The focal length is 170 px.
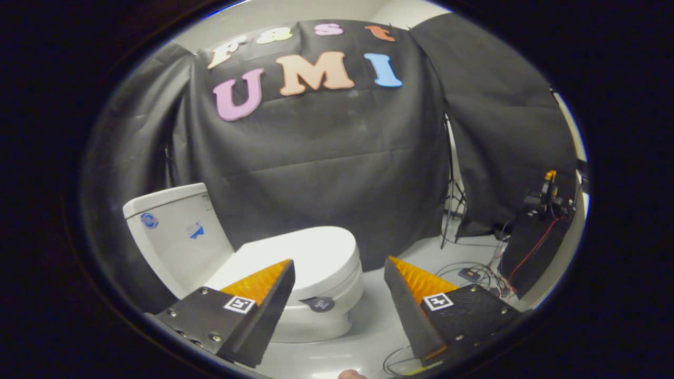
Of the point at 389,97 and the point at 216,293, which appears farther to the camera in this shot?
the point at 389,97

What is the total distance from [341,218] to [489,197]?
3.112 feet

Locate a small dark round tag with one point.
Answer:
(319, 303)

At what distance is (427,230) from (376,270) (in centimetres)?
44.4

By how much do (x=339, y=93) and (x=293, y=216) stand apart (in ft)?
2.463

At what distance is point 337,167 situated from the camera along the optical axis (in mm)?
802

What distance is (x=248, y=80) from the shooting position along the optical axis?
0.622m

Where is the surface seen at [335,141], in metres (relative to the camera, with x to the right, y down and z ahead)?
(-0.030, -0.295, 0.778)

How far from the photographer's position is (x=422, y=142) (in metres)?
0.786

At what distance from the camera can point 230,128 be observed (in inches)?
27.94

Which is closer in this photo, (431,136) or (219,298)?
(219,298)

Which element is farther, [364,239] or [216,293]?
[364,239]

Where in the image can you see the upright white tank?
[176, 237]

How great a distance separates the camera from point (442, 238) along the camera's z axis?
3.469 feet

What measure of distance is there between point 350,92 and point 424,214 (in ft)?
2.855

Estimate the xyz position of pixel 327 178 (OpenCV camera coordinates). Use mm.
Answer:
(-67, -99, 809)

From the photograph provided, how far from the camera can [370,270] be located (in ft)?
3.081

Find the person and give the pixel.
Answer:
(352, 373)

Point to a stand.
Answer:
[452,211]

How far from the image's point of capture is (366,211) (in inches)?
33.46

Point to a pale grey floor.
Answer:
(379, 326)

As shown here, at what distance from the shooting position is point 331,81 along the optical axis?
688mm
